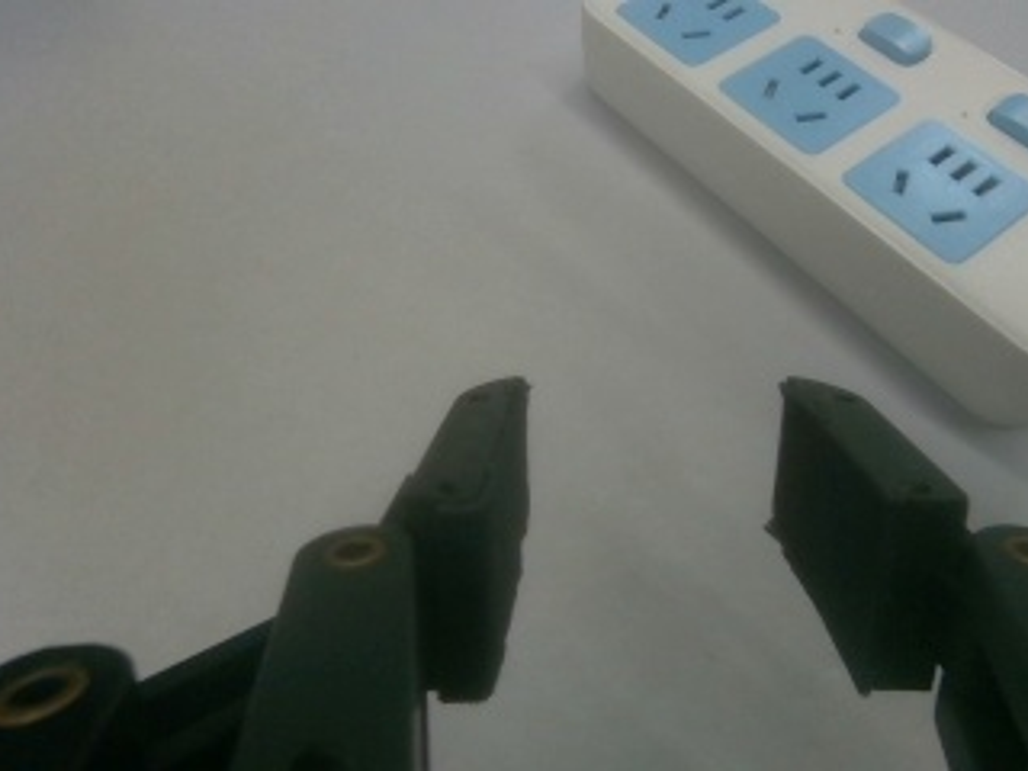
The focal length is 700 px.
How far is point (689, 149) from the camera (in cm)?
19.3
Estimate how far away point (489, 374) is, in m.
0.174
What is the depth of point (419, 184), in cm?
20.5
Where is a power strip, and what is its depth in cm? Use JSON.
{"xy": [942, 207], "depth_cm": 15.7}
